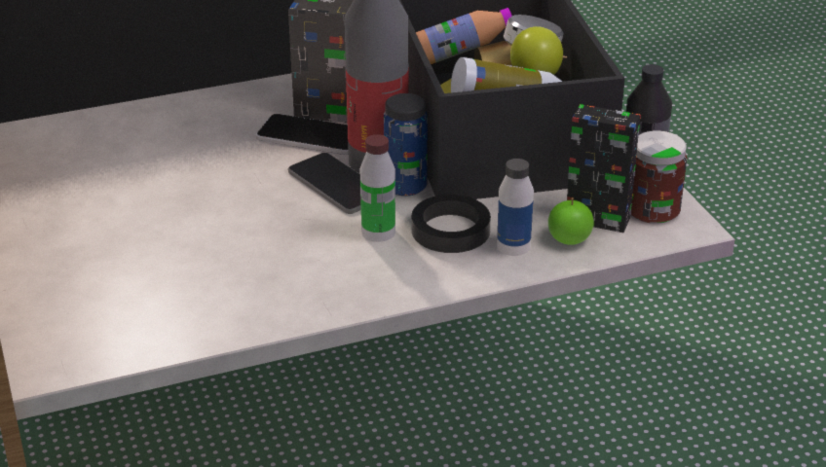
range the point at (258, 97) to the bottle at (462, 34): 0.34m
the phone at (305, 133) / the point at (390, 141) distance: 0.22m
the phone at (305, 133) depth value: 2.18m
